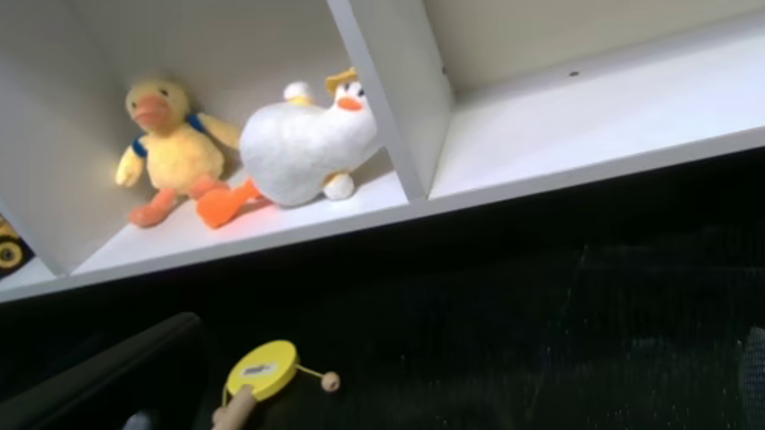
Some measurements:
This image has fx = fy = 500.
Suppose the wooden handle at x=233, y=421 is slid to the left in the camera's view while the gripper stays still. Relative to the gripper, is the wooden handle at x=233, y=421 moving away from it or toward it? Away from it.
If the camera rolled a half turn around its lens axis, which side of the image would the wooden handle at x=233, y=421 be on, right or left? Right.
If I crop the image to keep only what lies right of the gripper, will the rattle at x=263, y=371 still be in the crop? No.
